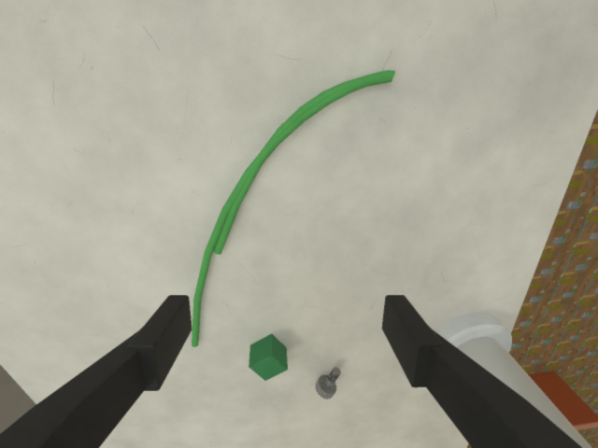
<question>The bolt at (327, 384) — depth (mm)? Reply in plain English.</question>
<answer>320 millimetres from the camera.</answer>
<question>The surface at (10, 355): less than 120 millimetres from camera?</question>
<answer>No.</answer>
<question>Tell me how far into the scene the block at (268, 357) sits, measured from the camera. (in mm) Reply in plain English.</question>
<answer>Approximately 272 millimetres.</answer>
